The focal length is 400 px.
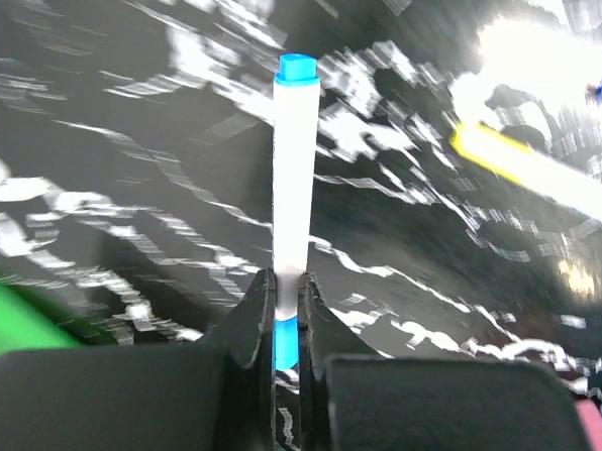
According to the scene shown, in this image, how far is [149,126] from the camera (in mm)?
210

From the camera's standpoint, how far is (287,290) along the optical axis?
0.470 ft

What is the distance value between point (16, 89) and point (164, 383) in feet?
0.833

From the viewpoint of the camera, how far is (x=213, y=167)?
0.689 feet

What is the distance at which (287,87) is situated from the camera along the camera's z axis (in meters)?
0.102

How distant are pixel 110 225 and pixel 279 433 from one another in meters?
0.180

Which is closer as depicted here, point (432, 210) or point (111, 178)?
point (432, 210)

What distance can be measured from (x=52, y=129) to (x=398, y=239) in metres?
0.206

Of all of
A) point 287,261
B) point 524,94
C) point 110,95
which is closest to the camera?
point 287,261

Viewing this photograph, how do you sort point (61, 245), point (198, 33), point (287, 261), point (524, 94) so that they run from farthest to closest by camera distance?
point (61, 245), point (198, 33), point (524, 94), point (287, 261)

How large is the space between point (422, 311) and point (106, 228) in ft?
0.635

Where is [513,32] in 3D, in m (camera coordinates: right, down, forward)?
(0.085, -0.077, 0.158)

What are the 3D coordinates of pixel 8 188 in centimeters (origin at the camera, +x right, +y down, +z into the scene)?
(-18.9, -2.4, 24.9)

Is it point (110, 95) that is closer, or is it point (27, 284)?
point (110, 95)

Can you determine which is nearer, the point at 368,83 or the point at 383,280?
the point at 368,83

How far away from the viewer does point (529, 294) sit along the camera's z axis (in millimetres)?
194

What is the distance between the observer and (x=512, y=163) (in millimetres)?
172

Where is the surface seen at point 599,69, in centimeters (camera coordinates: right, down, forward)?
(11.7, -6.1, 15.5)

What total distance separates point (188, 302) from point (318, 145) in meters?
0.130

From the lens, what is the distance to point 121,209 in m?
0.234

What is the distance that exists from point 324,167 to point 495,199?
8.1 cm

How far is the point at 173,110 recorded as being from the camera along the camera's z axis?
0.204 m

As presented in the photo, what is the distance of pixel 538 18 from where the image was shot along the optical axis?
0.506 feet
